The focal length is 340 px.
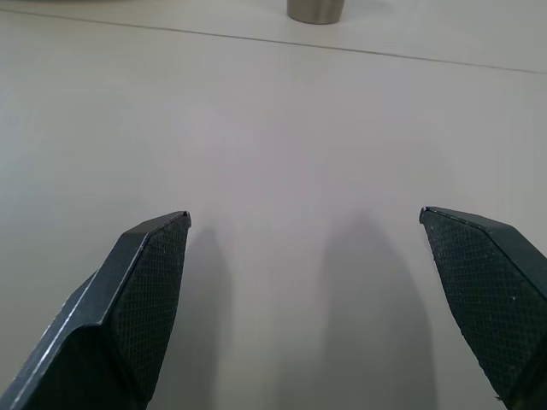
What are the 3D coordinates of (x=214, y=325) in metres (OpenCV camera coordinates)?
(-0.016, 0.035, 0.098)

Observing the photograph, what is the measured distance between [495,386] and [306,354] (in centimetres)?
4.6

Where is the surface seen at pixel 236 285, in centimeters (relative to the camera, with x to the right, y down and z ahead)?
(-1.0, 2.6, 10.6)

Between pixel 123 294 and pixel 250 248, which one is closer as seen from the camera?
pixel 123 294

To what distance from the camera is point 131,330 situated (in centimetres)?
6.2

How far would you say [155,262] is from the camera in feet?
0.243

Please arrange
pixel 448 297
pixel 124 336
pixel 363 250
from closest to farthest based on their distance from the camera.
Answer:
pixel 124 336 → pixel 448 297 → pixel 363 250

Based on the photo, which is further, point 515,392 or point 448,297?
point 448,297

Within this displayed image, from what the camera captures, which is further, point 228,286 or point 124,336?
point 228,286

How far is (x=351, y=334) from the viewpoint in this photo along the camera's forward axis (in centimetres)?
9.9

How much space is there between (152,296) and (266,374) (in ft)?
0.136

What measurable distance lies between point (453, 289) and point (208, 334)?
0.066 metres

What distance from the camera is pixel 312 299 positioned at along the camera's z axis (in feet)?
0.343

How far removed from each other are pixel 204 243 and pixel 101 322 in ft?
0.203

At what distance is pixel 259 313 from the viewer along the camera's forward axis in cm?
10.0

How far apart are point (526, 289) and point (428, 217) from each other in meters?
0.039

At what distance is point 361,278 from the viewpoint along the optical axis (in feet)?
0.361

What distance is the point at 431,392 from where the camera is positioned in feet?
0.290

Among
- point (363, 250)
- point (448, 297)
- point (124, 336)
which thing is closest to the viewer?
point (124, 336)

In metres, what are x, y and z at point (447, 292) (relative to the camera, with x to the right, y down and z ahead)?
(0.046, 0.023, 0.086)

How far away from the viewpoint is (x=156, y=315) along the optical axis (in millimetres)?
72

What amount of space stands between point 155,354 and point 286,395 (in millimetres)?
39

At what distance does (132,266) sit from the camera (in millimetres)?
65
